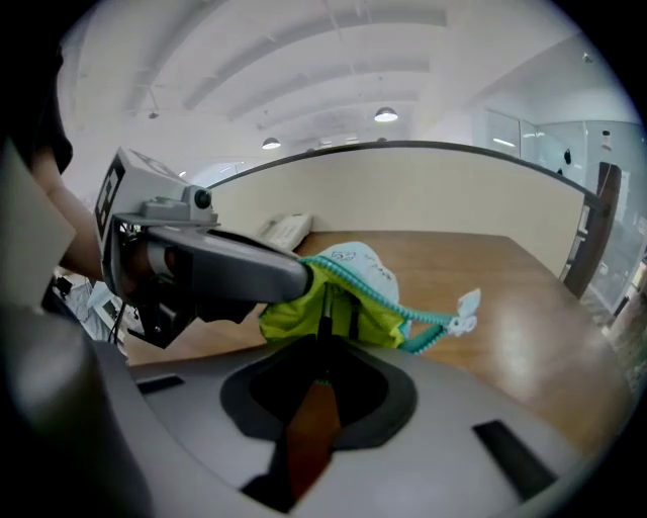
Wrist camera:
Is the distance from the camera to point (291,170) greater than the distance to point (386,128)?
No.
Tell me how far it is between point (291,170) and point (391,214). I need it in metres. Number only.
0.365
Compute the depth of point (421,179) in camera coordinates. I need it in metres. Number only.
0.374
For this image, is point (391,214) less than 0.7 meters away from the camera?
Yes.
